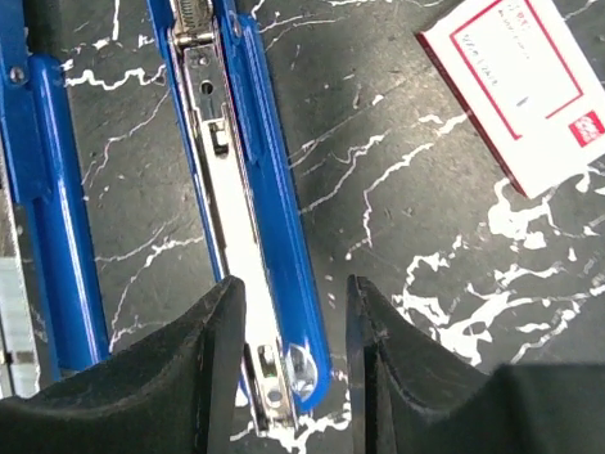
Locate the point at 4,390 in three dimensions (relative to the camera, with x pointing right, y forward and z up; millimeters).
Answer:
(-107, 204, -59)

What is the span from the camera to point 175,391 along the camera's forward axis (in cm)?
8.2

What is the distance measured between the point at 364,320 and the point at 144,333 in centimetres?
14.4

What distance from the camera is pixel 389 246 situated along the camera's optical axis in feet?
0.688

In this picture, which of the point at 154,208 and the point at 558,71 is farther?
the point at 154,208

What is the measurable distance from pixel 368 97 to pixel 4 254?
13.6 cm

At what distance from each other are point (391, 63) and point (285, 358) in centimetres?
11.0

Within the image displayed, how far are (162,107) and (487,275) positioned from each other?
136 millimetres

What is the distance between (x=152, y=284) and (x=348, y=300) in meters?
0.104

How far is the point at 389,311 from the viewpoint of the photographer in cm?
11.3

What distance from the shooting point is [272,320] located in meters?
0.193

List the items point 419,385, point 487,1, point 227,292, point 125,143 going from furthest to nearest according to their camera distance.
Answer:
1. point 125,143
2. point 487,1
3. point 227,292
4. point 419,385

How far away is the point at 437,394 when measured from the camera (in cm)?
7.0

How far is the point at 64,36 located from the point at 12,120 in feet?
0.121

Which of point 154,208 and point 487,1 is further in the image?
point 154,208

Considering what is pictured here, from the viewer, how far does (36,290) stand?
0.657 feet

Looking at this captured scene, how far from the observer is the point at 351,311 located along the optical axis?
13.8 cm

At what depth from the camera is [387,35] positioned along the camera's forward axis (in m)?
0.188

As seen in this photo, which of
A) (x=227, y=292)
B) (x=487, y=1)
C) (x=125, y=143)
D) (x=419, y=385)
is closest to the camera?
(x=419, y=385)

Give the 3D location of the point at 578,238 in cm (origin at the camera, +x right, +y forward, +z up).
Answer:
(10.3, 20.4, -0.4)

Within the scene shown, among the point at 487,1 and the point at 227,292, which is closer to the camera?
the point at 227,292

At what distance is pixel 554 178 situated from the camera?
0.187 meters

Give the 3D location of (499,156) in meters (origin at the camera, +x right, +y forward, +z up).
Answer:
(0.068, 0.191, 0.025)
